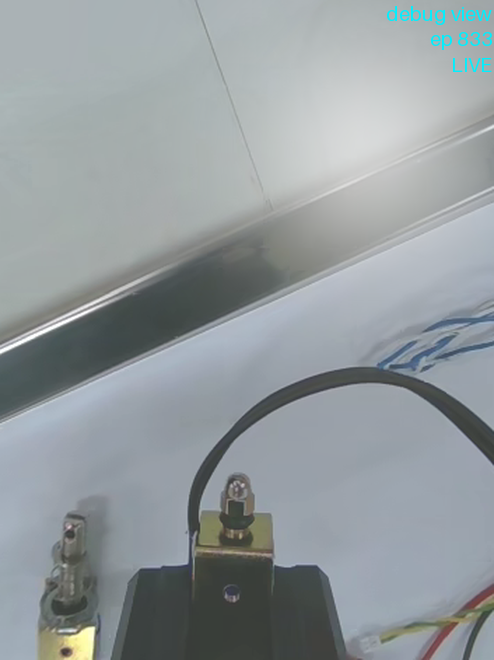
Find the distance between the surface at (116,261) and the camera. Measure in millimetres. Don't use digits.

one hundred sixteen millimetres

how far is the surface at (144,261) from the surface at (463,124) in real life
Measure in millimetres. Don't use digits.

seventy-five millimetres

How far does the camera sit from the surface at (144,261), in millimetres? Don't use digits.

one hundred seventeen millimetres

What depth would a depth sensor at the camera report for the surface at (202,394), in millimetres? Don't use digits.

one hundred twenty-eight millimetres

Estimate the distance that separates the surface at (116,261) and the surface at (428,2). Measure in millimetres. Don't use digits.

eighty-two millimetres

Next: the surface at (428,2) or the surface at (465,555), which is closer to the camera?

the surface at (428,2)

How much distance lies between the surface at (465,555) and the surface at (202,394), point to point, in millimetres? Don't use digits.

ninety-seven millimetres

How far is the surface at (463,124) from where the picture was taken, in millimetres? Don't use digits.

one hundred twenty millimetres

